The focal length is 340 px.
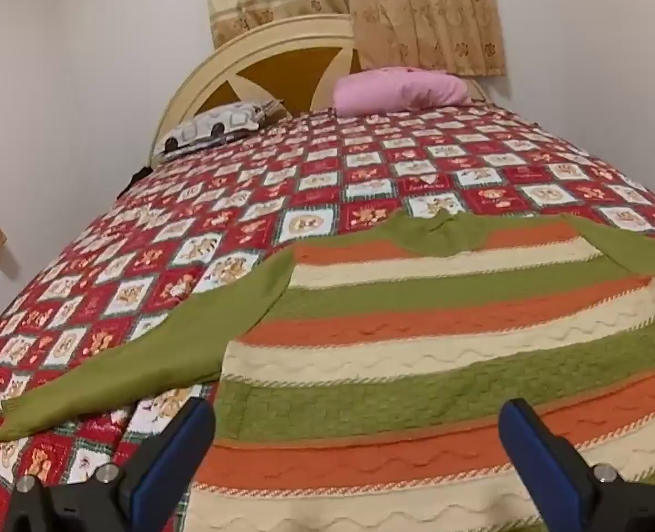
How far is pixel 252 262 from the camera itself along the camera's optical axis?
42.3cm

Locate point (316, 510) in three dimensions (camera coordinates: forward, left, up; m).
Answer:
(0.152, 0.009, -0.134)

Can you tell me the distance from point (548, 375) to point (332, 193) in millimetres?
446

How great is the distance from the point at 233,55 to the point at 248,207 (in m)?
1.398

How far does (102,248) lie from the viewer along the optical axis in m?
0.676

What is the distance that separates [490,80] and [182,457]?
2.028 meters

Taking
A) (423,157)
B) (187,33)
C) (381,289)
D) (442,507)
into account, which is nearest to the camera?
(442,507)

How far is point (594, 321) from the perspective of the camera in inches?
8.27

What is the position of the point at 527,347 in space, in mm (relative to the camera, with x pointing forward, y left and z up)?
(212, -146, -57)

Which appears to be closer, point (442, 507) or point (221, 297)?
point (442, 507)

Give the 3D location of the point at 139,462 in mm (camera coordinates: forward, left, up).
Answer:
(65, 49, -47)

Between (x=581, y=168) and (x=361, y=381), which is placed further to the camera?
(x=581, y=168)

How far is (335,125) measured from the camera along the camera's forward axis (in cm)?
114.0

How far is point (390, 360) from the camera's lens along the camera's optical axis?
9.30 inches

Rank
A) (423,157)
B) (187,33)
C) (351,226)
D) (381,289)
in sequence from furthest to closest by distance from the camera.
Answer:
(187,33) > (423,157) > (351,226) > (381,289)

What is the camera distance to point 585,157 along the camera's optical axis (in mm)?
579

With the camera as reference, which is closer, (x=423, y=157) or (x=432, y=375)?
(x=432, y=375)

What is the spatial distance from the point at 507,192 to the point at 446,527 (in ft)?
1.534

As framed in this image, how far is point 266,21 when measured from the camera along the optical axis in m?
1.424

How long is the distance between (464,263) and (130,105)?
213.3 centimetres

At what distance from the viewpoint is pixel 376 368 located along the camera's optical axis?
0.233 meters

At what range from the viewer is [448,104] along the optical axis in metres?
1.143

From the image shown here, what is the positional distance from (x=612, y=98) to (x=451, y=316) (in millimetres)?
1810
